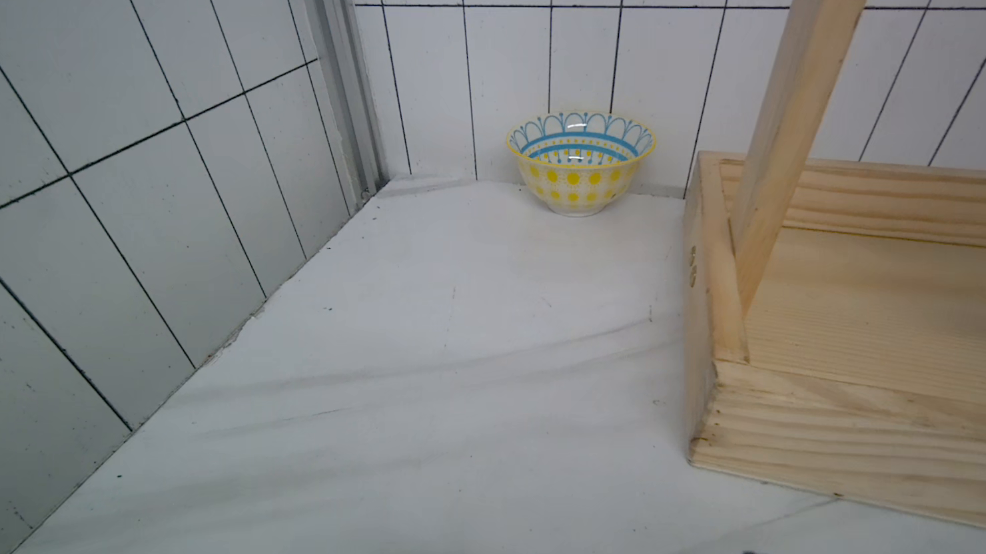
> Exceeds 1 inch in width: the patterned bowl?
yes
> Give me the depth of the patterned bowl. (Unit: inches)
~15.4 inches
